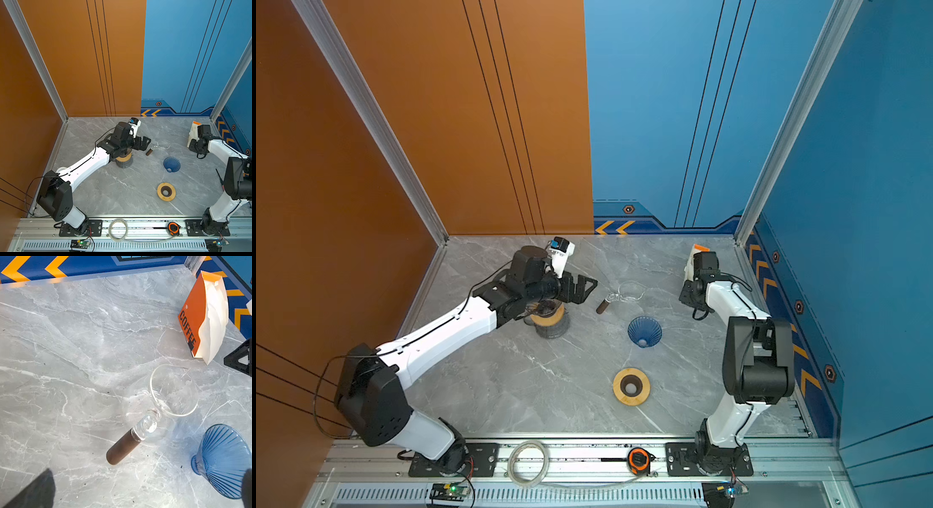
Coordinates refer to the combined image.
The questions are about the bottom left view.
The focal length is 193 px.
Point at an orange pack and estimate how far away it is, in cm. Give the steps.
Pixel: (191, 321)
Edge pixels: (183, 305), (225, 326)
Span in pixels = sqrt((225 - 183)**2 + (326 - 305)**2) = 47 px
Real span ~ 11.5 cm
Depth = focal length * real span / span in pixels = 193 * 11.5 / 47 = 47.2 cm
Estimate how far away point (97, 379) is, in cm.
35.7
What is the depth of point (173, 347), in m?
0.468
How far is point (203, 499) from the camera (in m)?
0.325
